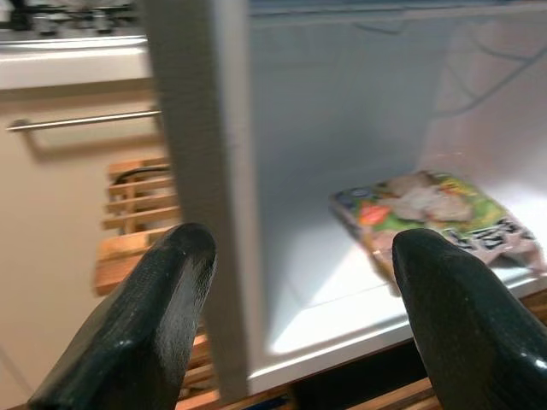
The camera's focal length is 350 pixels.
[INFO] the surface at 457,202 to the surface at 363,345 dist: 6.3 in
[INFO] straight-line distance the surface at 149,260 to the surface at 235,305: 4.6 in
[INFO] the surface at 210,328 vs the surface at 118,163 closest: the surface at 210,328
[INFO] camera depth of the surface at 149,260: 2.9 in
